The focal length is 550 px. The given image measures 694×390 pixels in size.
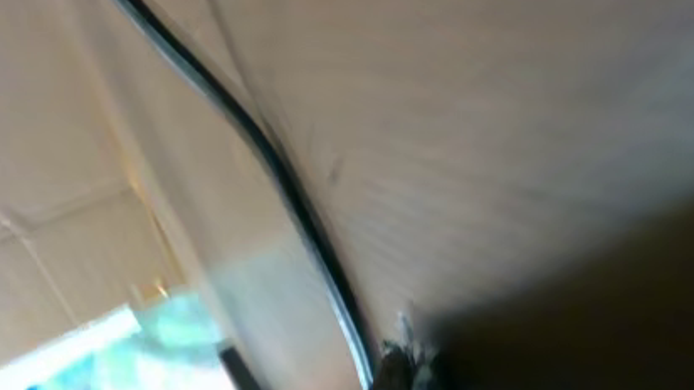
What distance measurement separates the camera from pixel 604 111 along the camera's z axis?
1.70 inches

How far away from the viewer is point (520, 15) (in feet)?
0.152

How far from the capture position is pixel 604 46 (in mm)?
41

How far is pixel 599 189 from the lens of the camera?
0.047 m

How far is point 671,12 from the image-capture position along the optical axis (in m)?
0.035

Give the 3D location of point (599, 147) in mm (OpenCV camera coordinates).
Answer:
(22, -4, 45)

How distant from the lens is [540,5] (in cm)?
4.4

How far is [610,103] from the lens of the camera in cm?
4.2

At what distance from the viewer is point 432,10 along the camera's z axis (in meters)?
0.055

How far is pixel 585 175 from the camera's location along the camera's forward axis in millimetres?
48
